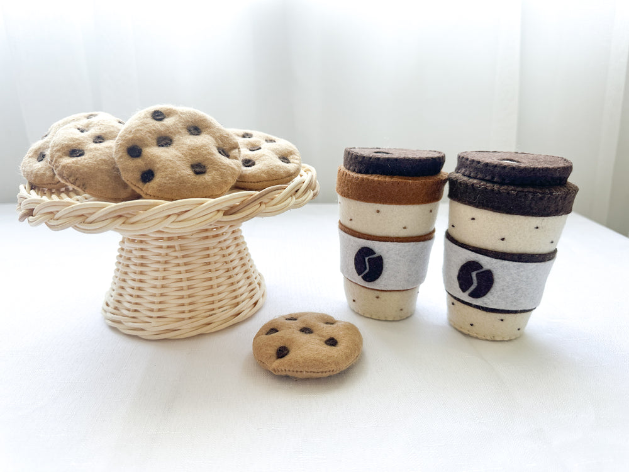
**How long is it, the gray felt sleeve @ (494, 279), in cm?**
6

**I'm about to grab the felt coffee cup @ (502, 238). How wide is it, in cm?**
6

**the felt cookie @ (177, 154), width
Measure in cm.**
7

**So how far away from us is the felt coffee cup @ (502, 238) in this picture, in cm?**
36

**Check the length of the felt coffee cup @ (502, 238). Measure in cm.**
11

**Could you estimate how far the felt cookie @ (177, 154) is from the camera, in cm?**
36

